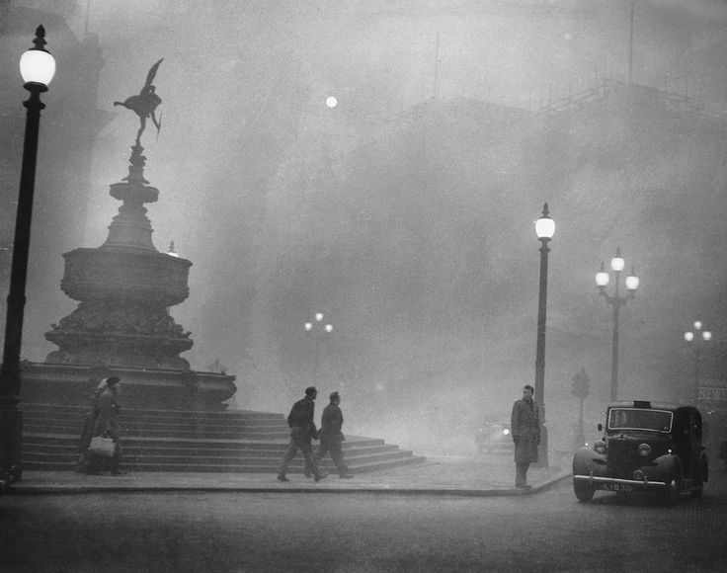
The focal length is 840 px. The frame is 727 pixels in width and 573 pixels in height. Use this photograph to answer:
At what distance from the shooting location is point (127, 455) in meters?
15.0

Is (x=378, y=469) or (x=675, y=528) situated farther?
(x=378, y=469)

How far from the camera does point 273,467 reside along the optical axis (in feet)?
52.2

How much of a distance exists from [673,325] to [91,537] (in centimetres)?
5021

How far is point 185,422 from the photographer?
17203 mm

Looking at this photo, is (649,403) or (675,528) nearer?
(675,528)

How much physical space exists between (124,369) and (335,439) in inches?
213

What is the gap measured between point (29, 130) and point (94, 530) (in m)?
5.93

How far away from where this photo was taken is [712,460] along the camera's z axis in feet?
91.0

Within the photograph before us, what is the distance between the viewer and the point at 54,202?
5191 cm

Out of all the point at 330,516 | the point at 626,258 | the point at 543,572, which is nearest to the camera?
the point at 543,572

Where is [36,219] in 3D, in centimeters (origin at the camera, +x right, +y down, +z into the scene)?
(-2011, -409, 5162)

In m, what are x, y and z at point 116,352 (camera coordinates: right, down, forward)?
(-5.76, 1.53, 19.58)

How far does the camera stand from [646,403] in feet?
46.9

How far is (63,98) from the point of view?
52438 mm

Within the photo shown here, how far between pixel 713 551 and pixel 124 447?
1034 centimetres

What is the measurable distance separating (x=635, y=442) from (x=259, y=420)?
8607 mm

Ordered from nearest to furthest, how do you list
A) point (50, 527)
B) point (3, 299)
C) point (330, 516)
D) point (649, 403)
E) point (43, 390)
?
point (50, 527), point (330, 516), point (649, 403), point (43, 390), point (3, 299)

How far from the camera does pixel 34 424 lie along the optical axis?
16219 millimetres

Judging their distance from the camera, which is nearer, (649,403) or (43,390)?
(649,403)

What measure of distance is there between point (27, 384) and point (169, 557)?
473 inches

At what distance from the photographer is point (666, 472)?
1319 centimetres

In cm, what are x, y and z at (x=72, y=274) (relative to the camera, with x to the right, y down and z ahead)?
(-699, -30, 2020)
